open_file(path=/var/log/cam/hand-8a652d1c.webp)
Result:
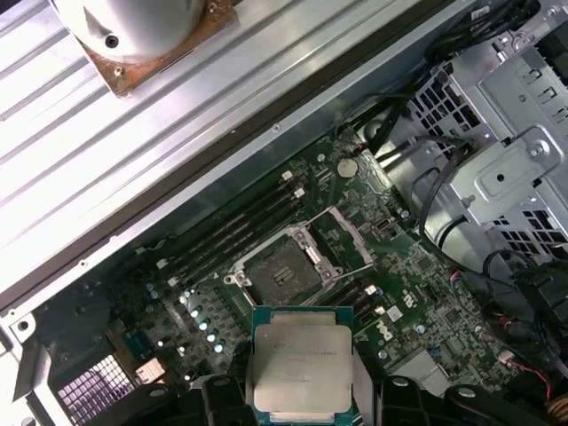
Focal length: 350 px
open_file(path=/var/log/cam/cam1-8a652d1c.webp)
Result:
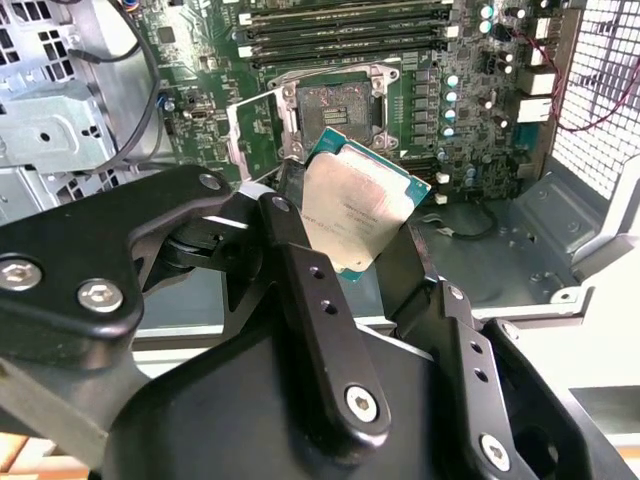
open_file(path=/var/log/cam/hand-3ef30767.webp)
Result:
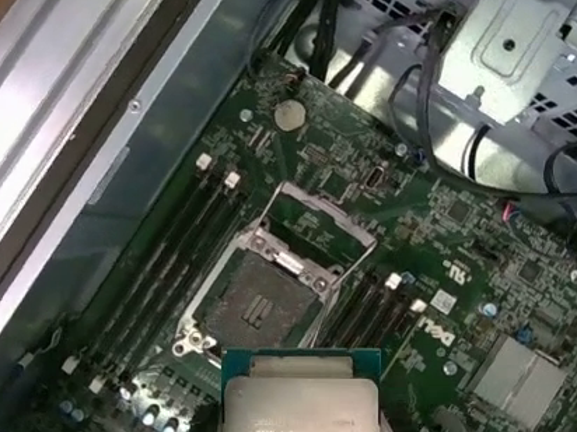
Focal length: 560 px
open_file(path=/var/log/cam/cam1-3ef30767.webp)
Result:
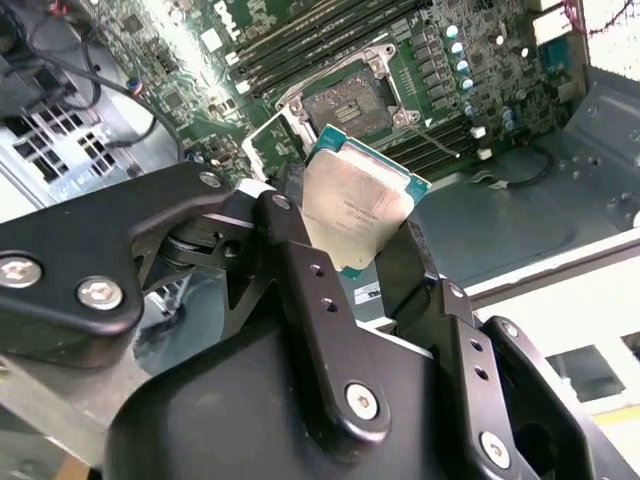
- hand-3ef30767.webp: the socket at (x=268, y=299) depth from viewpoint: 13.7 inches
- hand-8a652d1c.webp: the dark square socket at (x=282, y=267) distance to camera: 13.7 inches
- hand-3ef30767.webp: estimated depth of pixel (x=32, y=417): 13.5 inches
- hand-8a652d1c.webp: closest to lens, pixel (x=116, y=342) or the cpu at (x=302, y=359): The cpu at (x=302, y=359)
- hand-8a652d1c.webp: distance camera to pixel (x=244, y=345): 5.9 inches
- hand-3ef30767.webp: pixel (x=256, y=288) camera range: 13.7 inches
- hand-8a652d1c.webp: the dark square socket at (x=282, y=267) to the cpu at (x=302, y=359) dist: 7.8 inches
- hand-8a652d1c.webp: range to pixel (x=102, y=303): 11.8 inches
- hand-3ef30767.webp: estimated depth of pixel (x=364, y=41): 14.6 inches
